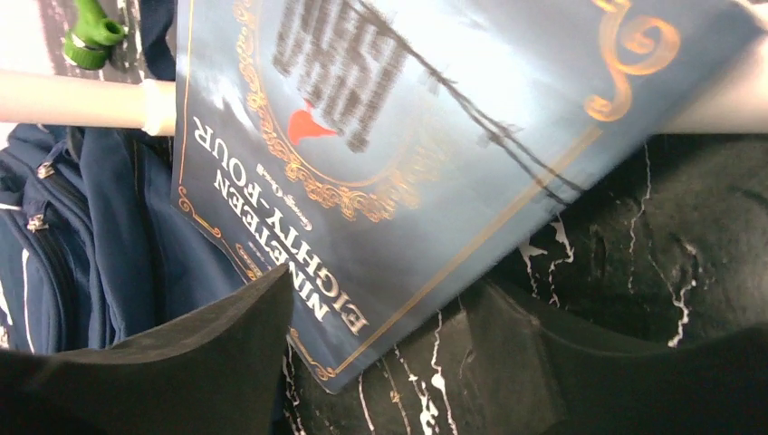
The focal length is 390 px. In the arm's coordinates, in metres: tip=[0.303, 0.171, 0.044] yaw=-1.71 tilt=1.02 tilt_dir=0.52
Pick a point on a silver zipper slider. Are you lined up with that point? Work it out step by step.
Silver zipper slider: at (35, 224)
Going straight down, the gripper lands at: (364, 268)
Offset right in the image ≈ -0.224 m
Offset up in the image ≈ 0.003 m
Image right, in the arm's axes = (cos(yaw), sin(yaw)) = (cos(-1.71), sin(-1.71)) = (-0.139, -0.990)
Image up, in the arm's axes = (-sin(yaw), cos(yaw)) = (0.990, -0.139)
Move = offset right * image right + offset up * image up = -0.224 * (-0.139, -0.990) + 0.003 * (0.990, -0.139) = (0.034, 0.221) m
Goal = tip + move = (0.303, 0.171) + (0.034, 0.221) = (0.337, 0.392) m
Length of the move = sqrt(0.034^2 + 0.221^2) = 0.224 m
Lined up (within 0.02 m)? 0.224 >= 0.02, so no
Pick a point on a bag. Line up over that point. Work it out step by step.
Bag: at (110, 267)
Going straight down, the gripper lands at: (364, 268)
Offset right in the image ≈ -0.153 m
Offset up in the image ≈ -0.017 m
Image right, in the arm's axes = (cos(yaw), sin(yaw)) = (cos(-1.71), sin(-1.71)) = (-0.139, -0.990)
Image up, in the arm's axes = (-sin(yaw), cos(yaw)) = (0.990, -0.139)
Move = offset right * image right + offset up * image up = -0.153 * (-0.139, -0.990) + (-0.017) * (0.990, -0.139) = (0.004, 0.154) m
Goal = tip + move = (0.303, 0.171) + (0.004, 0.154) = (0.307, 0.325) m
Length of the move = sqrt(0.004^2 + 0.154^2) = 0.154 m
Lined up to begin with (within 0.02 m)? 0.154 >= 0.02, so no
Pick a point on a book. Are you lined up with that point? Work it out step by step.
Book: at (398, 126)
Going straight down, the gripper lands at: (364, 268)
Offset right in the image ≈ 0.033 m
Offset up in the image ≈ 0.049 m
Image right, in the arm's axes = (cos(yaw), sin(yaw)) = (cos(-1.71), sin(-1.71)) = (-0.139, -0.990)
Image up, in the arm's axes = (-sin(yaw), cos(yaw)) = (0.990, -0.139)
Move = offset right * image right + offset up * image up = 0.033 * (-0.139, -0.990) + 0.049 * (0.990, -0.139) = (0.044, -0.039) m
Goal = tip + move = (0.303, 0.171) + (0.044, -0.039) = (0.347, 0.132) m
Length of the move = sqrt(0.044^2 + (-0.039)^2) = 0.059 m
Lined up (within 0.02 m)? 0.059 >= 0.02, so no
